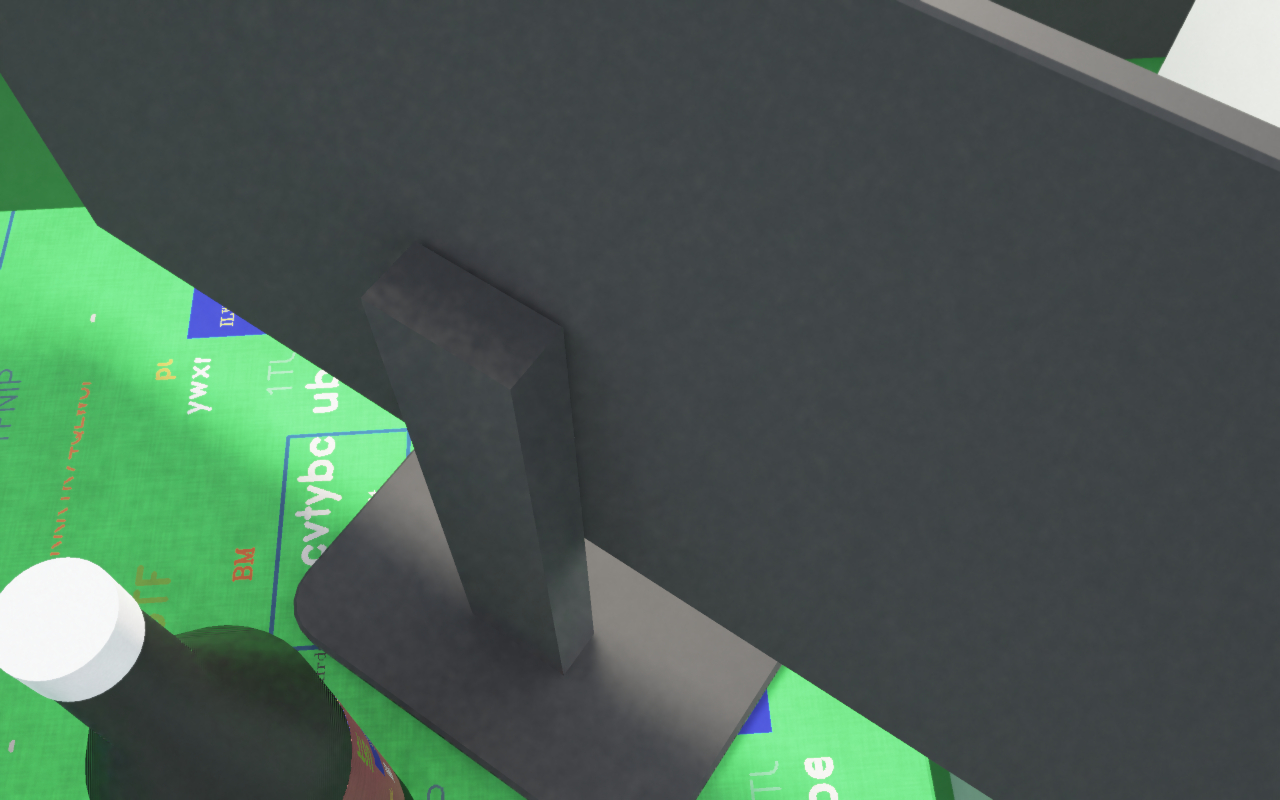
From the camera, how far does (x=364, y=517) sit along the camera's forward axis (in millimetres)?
609

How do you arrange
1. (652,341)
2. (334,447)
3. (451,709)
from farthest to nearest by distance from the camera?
(334,447) > (451,709) > (652,341)

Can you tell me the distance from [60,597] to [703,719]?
33.8 cm

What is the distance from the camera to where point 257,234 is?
44.0 centimetres

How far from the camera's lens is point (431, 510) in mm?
611

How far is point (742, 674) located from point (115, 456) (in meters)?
0.350

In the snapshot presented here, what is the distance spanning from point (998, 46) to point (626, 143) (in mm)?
96

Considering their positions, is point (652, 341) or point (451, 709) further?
point (451, 709)

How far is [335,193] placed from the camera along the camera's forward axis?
0.371m

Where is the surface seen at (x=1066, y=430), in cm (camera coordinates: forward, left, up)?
(24.5, -8.7, -0.6)

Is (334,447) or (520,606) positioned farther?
(334,447)

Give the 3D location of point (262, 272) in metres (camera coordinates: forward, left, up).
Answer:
(0.469, 0.148, 0.050)

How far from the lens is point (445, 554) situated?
59.9 centimetres

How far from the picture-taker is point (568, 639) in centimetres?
54.0

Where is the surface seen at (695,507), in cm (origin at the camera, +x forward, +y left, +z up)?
(39.0, -1.8, -3.5)

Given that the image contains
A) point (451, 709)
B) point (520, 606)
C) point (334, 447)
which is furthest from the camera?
point (334, 447)

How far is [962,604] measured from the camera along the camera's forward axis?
0.330 m

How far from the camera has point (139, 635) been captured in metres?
0.291

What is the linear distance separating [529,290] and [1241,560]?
0.636 ft

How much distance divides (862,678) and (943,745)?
3.8 cm

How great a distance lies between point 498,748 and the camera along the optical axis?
1.808 ft

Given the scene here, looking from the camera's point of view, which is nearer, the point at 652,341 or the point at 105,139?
the point at 652,341

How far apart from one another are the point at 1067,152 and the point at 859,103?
0.123ft
